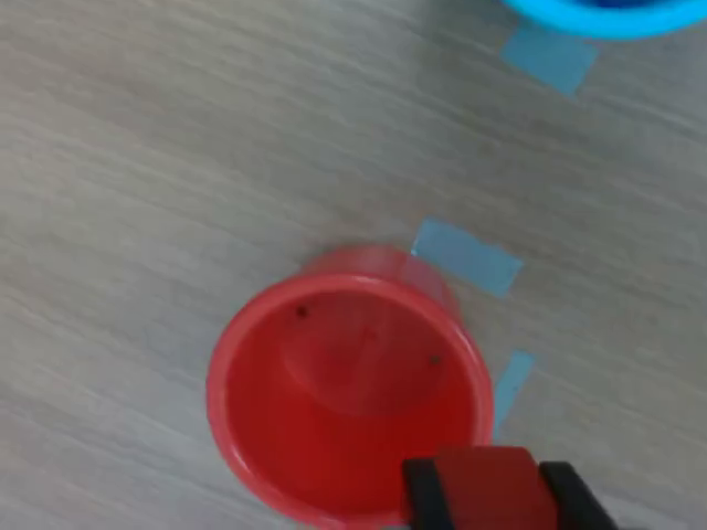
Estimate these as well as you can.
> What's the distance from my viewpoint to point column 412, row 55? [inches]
Roughly 10.2 inches.
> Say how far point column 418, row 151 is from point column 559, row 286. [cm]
Roughly 8.0 centimeters.
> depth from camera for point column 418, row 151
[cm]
Roughly 27.0 centimeters.
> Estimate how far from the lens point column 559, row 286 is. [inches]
Roughly 10.9 inches.
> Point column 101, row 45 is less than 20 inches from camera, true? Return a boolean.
True
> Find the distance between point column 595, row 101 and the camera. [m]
Roughly 0.256 meters.
